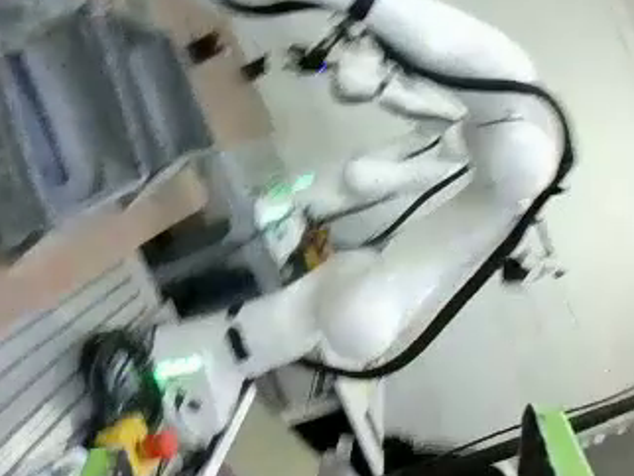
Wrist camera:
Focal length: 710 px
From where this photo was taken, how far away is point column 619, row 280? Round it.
3.6 m
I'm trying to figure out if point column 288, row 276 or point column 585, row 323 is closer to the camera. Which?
point column 288, row 276
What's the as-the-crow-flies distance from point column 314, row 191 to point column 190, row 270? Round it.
0.5 m
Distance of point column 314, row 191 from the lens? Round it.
2.2 m
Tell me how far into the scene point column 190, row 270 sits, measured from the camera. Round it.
2.2 m
